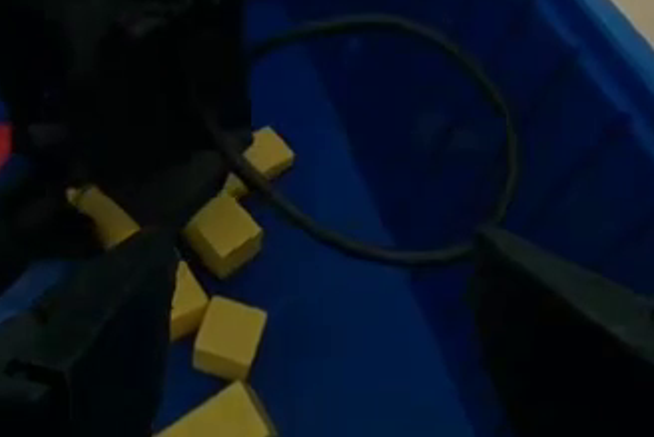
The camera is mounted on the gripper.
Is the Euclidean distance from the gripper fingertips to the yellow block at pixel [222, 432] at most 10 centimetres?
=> no
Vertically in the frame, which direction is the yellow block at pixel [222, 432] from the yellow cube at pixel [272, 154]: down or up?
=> down
